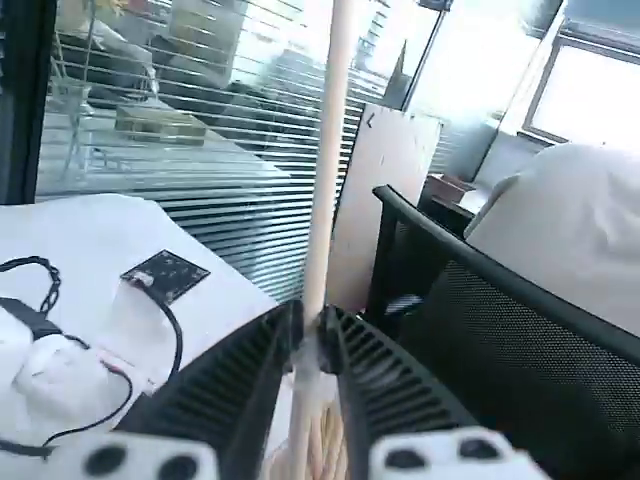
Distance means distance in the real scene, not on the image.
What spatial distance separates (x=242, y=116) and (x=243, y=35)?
0.484 ft

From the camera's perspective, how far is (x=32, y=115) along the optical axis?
2.098 feet

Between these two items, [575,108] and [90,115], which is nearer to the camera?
[90,115]

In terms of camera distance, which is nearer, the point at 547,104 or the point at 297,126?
the point at 297,126

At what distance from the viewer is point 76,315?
51.3 cm

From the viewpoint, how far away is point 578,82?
1.460 metres

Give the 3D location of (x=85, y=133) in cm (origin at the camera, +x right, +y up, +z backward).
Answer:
(-36.4, 15.8, -72.6)

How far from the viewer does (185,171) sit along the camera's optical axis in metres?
0.874

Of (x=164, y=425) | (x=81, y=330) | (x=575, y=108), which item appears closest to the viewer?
(x=164, y=425)

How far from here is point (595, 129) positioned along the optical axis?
1453mm

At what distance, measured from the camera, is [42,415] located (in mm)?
394

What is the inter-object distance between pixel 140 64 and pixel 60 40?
11.8 cm

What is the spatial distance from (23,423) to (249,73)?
68.1cm

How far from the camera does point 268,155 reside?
0.985 meters

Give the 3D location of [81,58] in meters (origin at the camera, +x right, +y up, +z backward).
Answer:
(-0.343, 0.257, -0.672)

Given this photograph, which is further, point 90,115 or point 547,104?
point 547,104

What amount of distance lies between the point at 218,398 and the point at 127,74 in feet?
2.456

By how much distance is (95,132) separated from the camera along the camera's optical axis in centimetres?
73.7

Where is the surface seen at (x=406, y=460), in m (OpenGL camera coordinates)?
(0.015, -0.038, -0.076)

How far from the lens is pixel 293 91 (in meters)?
0.954

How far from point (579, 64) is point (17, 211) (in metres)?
1.580

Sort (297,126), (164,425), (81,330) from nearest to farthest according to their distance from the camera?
1. (164,425)
2. (81,330)
3. (297,126)

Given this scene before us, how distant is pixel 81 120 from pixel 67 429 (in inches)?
19.56
